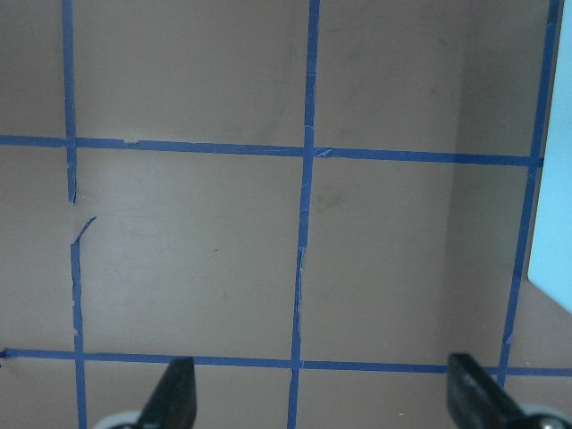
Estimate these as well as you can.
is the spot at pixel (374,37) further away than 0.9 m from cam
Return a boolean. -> False
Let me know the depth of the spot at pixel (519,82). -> 0.421 m
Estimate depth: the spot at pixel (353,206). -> 0.445 m
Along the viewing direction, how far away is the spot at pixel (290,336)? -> 0.473 m
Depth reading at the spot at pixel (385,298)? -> 0.465 m
